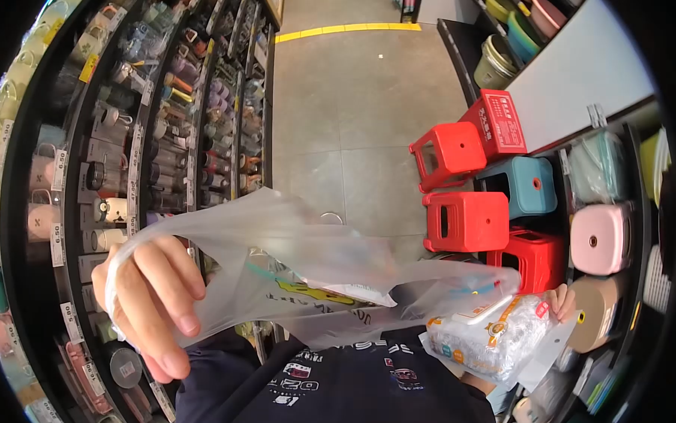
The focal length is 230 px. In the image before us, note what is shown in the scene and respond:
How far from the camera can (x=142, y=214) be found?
487mm

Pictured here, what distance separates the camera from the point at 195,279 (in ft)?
0.319

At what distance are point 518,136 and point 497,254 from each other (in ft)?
2.274

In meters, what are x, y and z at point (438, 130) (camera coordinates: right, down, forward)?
(0.541, -0.437, 1.102)

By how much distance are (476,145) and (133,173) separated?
1.507 meters

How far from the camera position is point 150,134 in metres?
0.508

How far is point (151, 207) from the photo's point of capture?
0.560 m

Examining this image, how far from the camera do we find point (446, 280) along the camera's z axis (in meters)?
0.333

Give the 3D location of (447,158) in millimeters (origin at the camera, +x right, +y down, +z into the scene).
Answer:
(592, -291, 1120)

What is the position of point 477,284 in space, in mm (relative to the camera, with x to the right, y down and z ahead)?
(198, 100, 270)

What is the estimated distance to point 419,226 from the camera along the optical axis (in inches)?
60.89

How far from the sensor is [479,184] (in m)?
1.424

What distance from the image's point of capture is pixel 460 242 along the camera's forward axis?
0.975m

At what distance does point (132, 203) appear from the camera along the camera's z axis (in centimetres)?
44.3

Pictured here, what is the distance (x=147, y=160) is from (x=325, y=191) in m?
1.180

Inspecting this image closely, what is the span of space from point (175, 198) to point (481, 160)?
1.477 m
